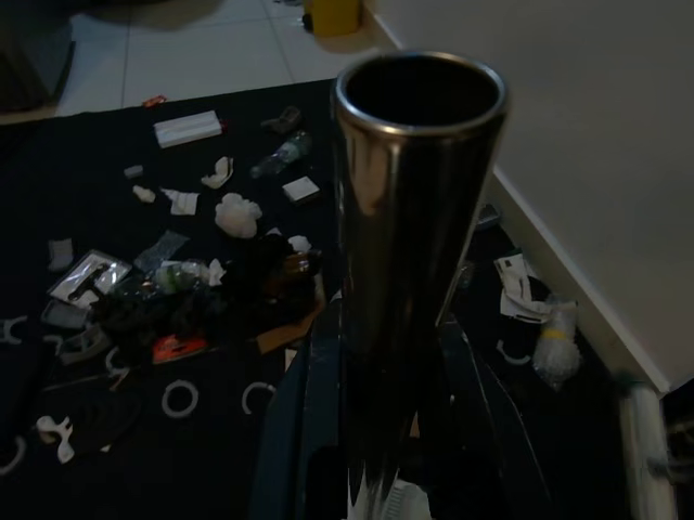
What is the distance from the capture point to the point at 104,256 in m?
0.942

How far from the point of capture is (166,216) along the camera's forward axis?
1028 mm

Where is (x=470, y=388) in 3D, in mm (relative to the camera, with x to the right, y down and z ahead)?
(20, 21, 71)

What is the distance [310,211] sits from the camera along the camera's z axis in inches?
40.58

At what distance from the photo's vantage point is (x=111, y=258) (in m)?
0.942

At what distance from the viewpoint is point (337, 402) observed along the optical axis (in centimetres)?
6.8

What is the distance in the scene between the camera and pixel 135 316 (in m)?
0.807

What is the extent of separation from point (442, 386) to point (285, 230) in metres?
0.938

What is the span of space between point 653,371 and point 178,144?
3.900 ft

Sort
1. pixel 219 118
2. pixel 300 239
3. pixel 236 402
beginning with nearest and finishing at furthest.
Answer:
pixel 236 402 → pixel 300 239 → pixel 219 118

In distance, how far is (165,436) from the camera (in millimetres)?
715

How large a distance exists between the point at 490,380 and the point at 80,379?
884mm

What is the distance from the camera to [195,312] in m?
0.803

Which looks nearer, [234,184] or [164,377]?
[164,377]

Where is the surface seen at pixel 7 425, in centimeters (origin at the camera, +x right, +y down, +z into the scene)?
(-55.9, 27.3, 71.2)

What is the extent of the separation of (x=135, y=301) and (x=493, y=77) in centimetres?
88.9

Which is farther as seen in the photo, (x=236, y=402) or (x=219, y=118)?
(x=219, y=118)

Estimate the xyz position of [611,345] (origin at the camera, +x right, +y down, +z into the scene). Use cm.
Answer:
(45.3, 15.0, 75.4)

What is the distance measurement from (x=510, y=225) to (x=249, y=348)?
0.614 meters

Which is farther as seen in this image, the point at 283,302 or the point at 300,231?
the point at 300,231

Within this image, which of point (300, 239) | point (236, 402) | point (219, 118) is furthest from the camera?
point (219, 118)

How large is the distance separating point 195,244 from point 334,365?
0.962 meters

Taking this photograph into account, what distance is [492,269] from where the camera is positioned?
92.3cm
